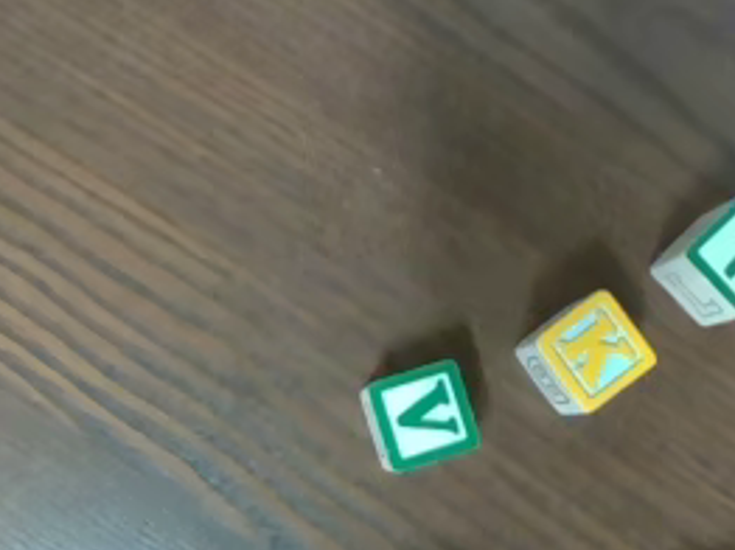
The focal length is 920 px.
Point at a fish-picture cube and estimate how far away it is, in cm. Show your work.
Position in the image: (587, 357)
Opposite edges: (541, 388), (630, 323)
Span in pixels = √((630 − 541)² + (388 − 323)²) = 110 px
True span ≈ 3.5 cm
Depth = focal length × true span / span in pixels = 920 × 3.5 / 110 = 29.3 cm
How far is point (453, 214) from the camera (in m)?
0.33
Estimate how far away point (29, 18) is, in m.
0.33
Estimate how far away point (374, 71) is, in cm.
33.0
